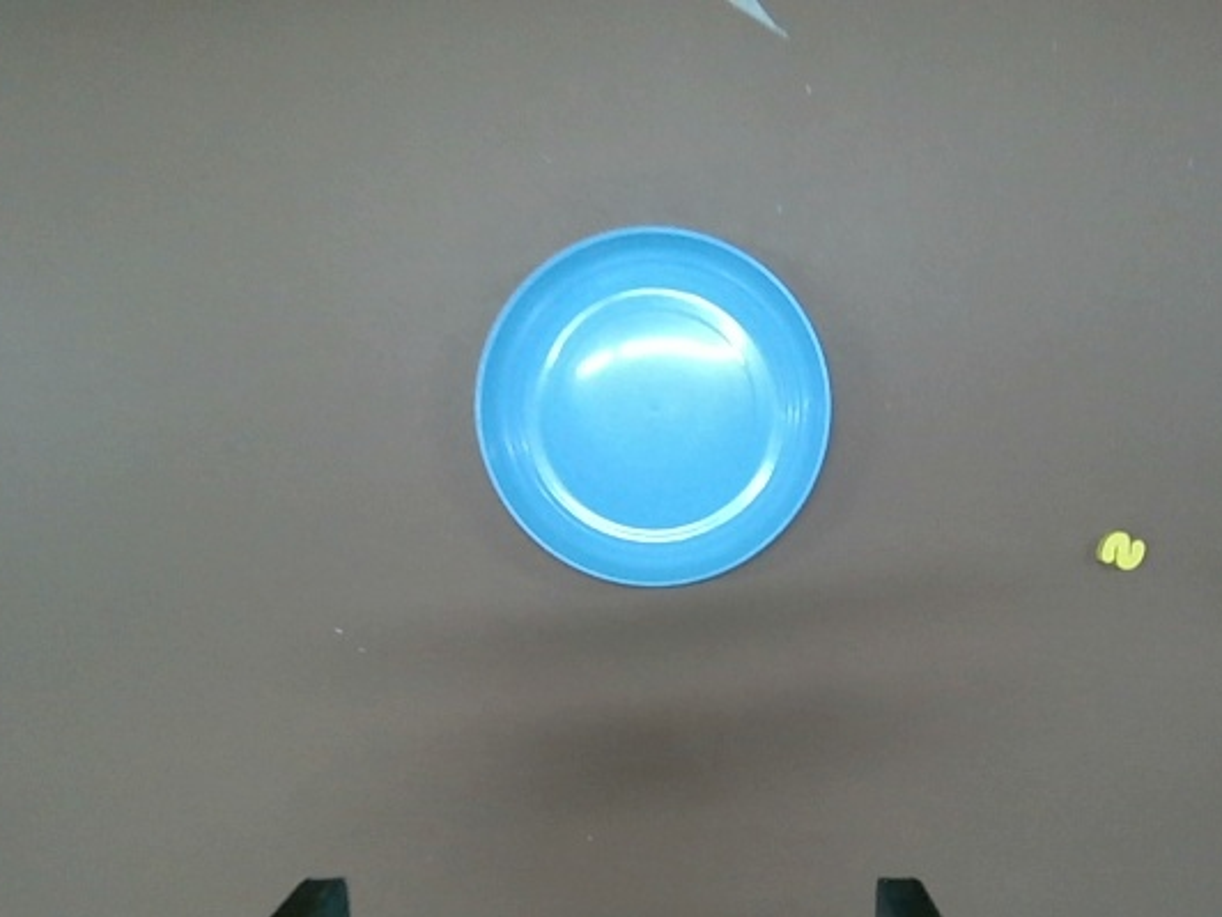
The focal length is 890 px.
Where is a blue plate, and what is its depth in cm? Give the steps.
Location: (531, 447)
Edge pixels: (526, 279), (779, 533)
Apparent span = √((779 − 526)² + (533 − 279)²) = 359 px
Physical span ≈ 19.8 cm
Depth = focal length × physical span / apparent span = 890 × 19.8 / 359 = 49.1 cm
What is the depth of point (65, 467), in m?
0.528
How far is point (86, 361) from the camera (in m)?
0.518
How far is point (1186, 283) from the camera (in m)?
0.502
